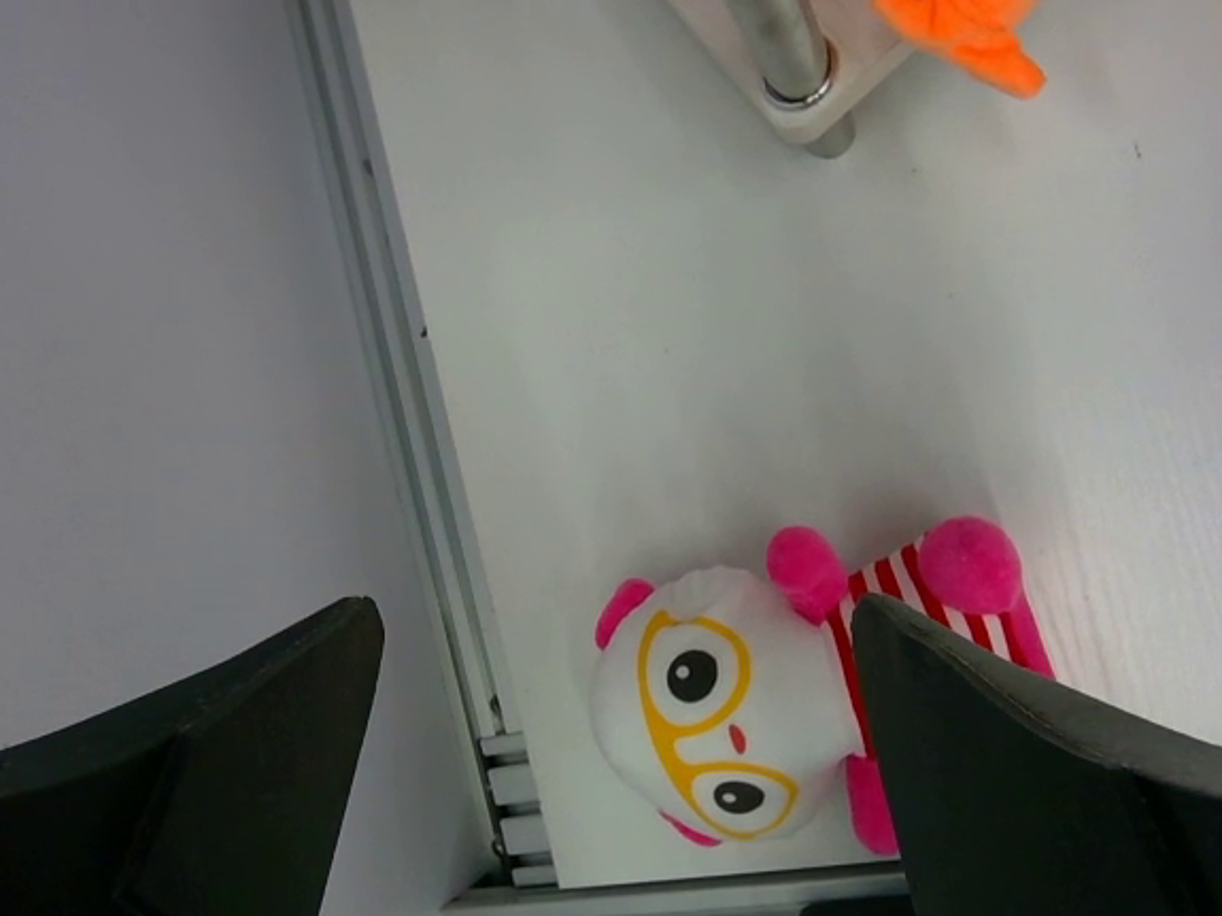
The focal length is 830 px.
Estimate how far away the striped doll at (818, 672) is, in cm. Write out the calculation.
True span ≈ 11.0 cm
Opposite edges: (812, 533), (825, 796)
Apparent span = √((825 - 812)² + (796 - 533)²) = 263 px
Depth = focal length × true span / apparent span = 830 × 11.0 / 263 = 34.7 cm
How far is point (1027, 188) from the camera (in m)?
0.35
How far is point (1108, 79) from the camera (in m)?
0.34
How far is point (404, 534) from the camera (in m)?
0.52
